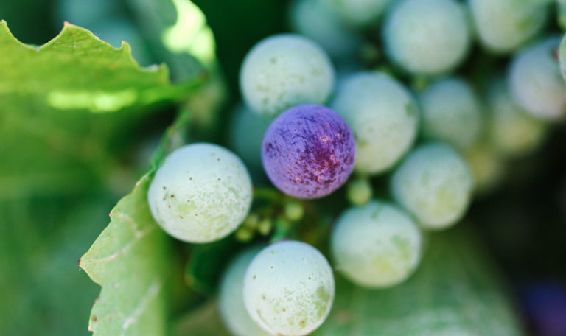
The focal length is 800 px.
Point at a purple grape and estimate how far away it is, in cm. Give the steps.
Pixel: (308, 151)
Edge pixels: (278, 188), (339, 116)
Apparent size = √((339 - 278)² + (188 - 116)²) = 94 px
Actual size ≈ 1.3 cm
Distance = focal length × actual size / apparent size = 800 × 1.3 / 94 = 11.1 cm
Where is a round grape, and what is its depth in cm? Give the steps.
Pixel: (200, 193)
Edge pixels: (153, 216), (246, 170)
Apparent size = √((246 - 153)² + (216 - 170)²) = 104 px
Actual size ≈ 1.4 cm
Distance = focal length × actual size / apparent size = 800 × 1.4 / 104 = 10.8 cm
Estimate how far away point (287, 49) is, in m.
0.116
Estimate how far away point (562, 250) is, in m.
0.154
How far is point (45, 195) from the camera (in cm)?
14.6
